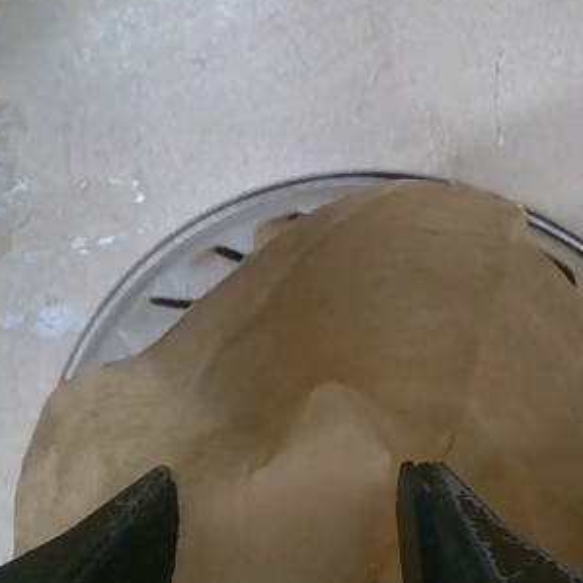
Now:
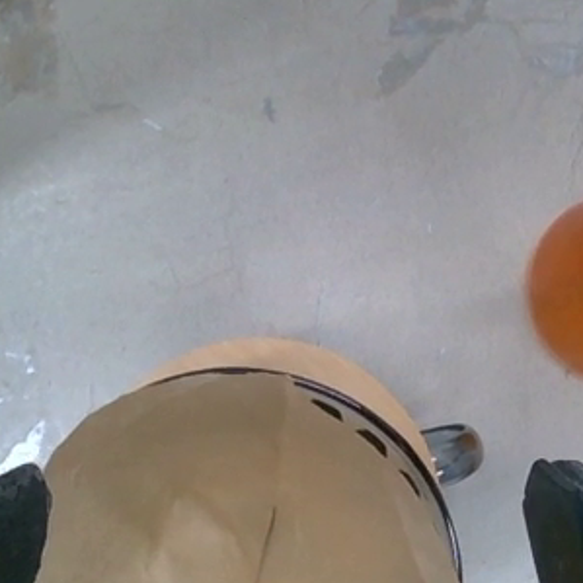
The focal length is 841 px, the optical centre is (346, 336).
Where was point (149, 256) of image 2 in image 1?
[263, 32]
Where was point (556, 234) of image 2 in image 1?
out of view
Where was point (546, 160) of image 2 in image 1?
out of view
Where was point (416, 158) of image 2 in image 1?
out of view
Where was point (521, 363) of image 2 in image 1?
out of view
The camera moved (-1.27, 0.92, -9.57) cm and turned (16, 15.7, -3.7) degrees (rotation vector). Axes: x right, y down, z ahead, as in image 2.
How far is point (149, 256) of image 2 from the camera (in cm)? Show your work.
Same point in image 1: (263, 32)
Lens distortion: small
Without the rotation = (263, 32) rotated by (-16, -15.7, 3.7) degrees = (42, 257)
Parallax in x = 42 − 149 = -107 px
Pixels from centre = 42 − 346 = -304 px
Depth = (focal length × move right − pixels from centre × move ahead) ÷ parallax = (841 × (-1.27) − (-304) × (-9.57)) ÷ (-107) = (-1068.07 − 2909.28) ÷ (-107) = -3977.35 ÷ (-107) = 37.2 cm
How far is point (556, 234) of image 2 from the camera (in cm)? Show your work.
Same point in image 1: out of view, so can't triangulate
Depth by eye ≈ 39.6 cm
